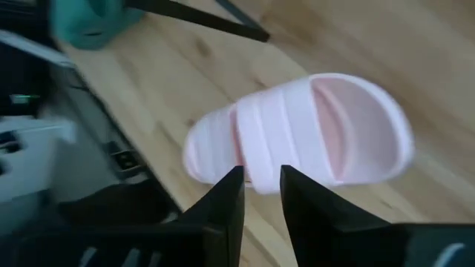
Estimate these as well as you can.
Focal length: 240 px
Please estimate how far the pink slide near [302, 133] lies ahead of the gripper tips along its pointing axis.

Approximately 0.087m.

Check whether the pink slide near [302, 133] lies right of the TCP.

Yes.

